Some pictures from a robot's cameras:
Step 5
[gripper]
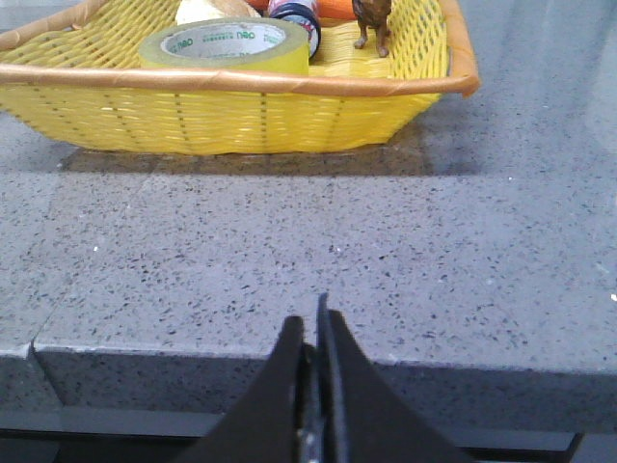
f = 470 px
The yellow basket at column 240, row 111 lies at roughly 266 mm from the camera.
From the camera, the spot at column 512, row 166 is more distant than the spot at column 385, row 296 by 82 mm.
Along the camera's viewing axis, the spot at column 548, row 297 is 194 mm out.
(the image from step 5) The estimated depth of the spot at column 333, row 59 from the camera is 433 mm.
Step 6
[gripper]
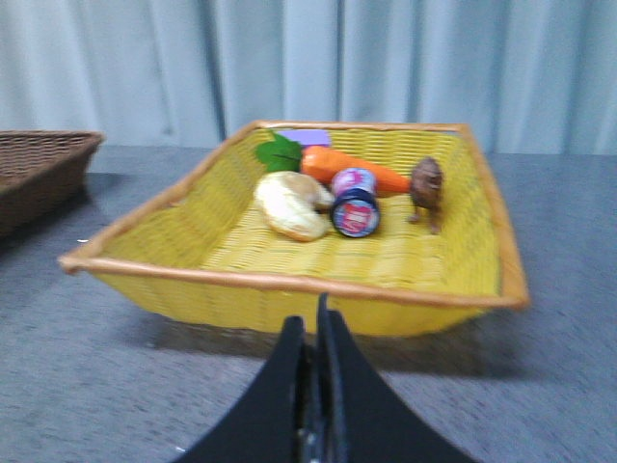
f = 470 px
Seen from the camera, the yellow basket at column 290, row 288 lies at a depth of 282 mm.
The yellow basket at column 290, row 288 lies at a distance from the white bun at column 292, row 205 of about 186 mm.
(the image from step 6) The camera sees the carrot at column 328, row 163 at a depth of 522 mm.
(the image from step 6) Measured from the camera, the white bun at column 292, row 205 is 459 mm away.
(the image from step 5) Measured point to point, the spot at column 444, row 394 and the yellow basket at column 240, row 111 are 177 mm apart.
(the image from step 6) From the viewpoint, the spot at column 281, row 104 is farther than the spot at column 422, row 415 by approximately 478 mm.
